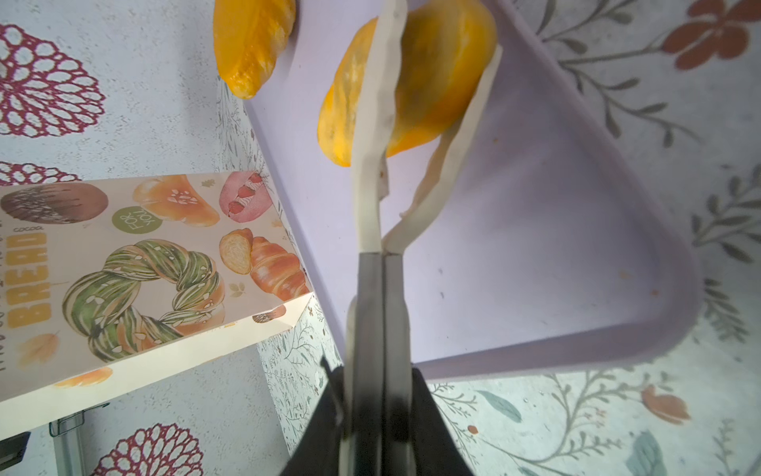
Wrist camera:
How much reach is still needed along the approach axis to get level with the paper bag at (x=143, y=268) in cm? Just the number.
15.5
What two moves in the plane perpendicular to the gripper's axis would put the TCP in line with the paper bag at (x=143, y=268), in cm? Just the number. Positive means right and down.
(-22.4, 5.8)
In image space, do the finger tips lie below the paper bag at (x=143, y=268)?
yes
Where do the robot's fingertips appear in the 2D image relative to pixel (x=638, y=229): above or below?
below
